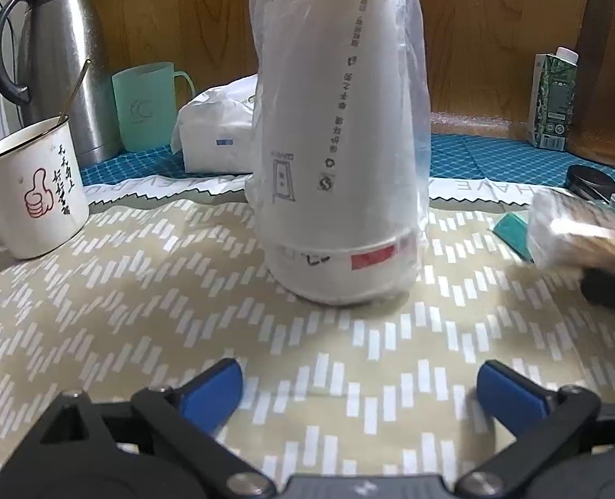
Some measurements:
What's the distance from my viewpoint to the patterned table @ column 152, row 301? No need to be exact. 198 millimeters
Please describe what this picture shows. A robotic gripper with blue pads faces a table with a patterned covering, on which stand a tall white object in a clear plastic bag, cups, a metal jug, a carton and other items.
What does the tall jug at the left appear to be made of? It appears to be made of metal.
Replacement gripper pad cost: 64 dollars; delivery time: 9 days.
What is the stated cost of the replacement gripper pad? 64 dollars
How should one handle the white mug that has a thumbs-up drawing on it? It should be kept upright and moved gently, as it may contain liquid and has a utensil resting in it.
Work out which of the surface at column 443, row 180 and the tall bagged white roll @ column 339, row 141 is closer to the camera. The tall bagged white roll @ column 339, row 141
